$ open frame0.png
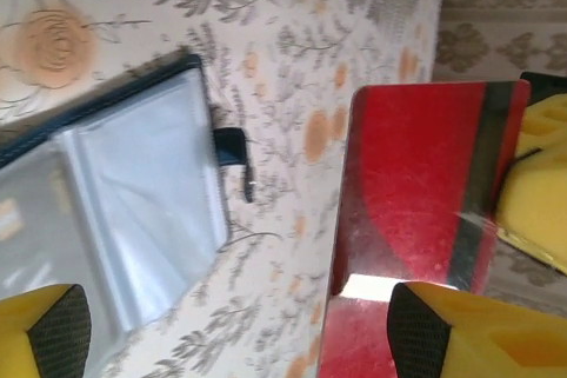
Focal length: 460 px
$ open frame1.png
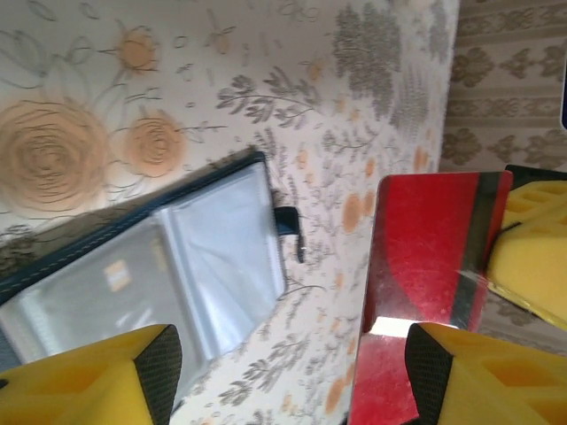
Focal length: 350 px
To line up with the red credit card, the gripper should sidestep right.
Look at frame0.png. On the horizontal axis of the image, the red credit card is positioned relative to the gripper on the right.
